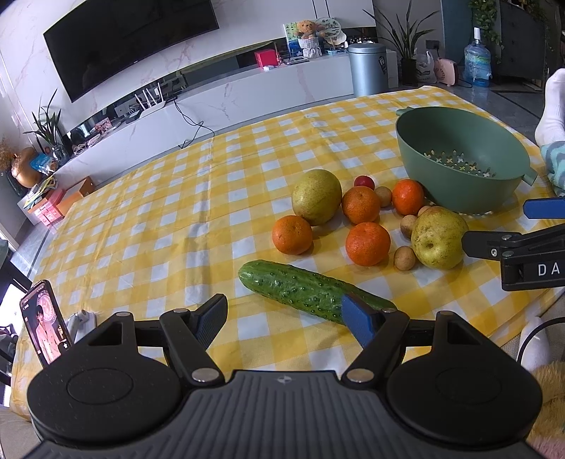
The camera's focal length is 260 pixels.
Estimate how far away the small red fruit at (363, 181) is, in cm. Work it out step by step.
Physical size ≈ 2.9 cm
Endpoints: (354, 179), (375, 184)
Size in the image = √((375 - 354)² + (184 - 179)²) = 22 px
Depth = focal length · physical size / size in the image = 260 · 2.9 / 22 = 34.3 cm
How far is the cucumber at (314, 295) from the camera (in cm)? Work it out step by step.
Physical size ≈ 3.8 cm
Endpoints: (308, 313), (322, 275)
Size in the image = √((322 - 308)² + (313 - 275)²) = 40 px
Depth = focal length · physical size / size in the image = 260 · 3.8 / 40 = 24.7 cm
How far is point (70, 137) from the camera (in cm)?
158.6
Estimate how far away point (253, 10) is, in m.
1.322
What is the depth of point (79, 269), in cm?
38.1
